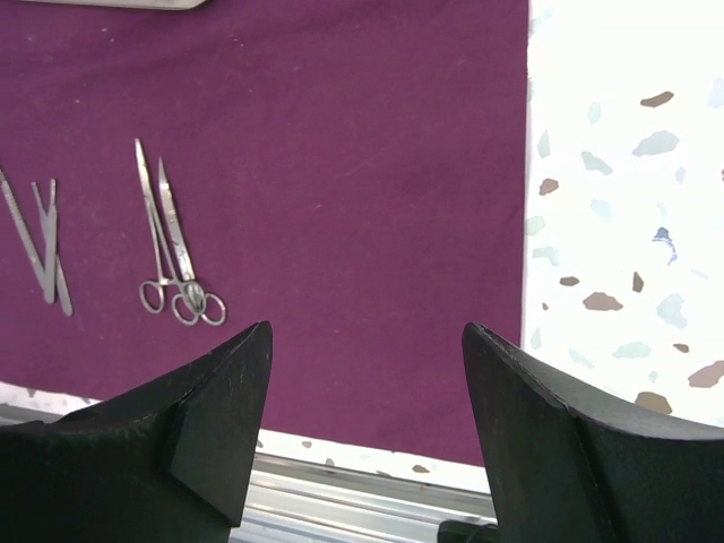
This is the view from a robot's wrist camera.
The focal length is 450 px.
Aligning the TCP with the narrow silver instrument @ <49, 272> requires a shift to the left.
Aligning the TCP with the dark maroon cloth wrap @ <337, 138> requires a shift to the left.
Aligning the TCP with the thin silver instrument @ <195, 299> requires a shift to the left.
